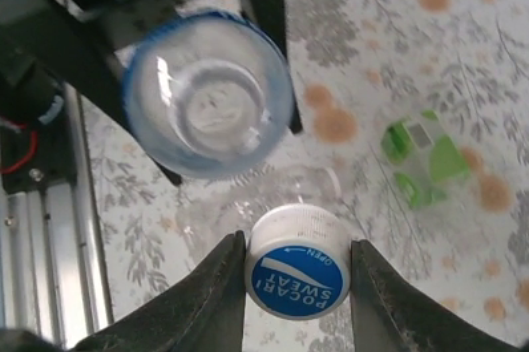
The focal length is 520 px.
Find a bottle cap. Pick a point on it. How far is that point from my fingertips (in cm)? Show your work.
Where the fingertips would meet: pixel (299, 249), depth ≈ 14.9 cm
Bottle cap: pixel (298, 254), depth ≈ 13.4 cm
Ahead = object depth − fingertip depth = 13.4 − 14.9 = -1.5 cm
Right of the fingertips ≈ 0.0 cm
Down from the fingertips ≈ -0.1 cm
Distance = √(ahead² + right² + down²) = √((-1.5)² + 0.0² + (-0.1)²) = 1.5 cm
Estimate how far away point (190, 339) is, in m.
0.078
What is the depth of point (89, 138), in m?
0.549
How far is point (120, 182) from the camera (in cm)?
52.6
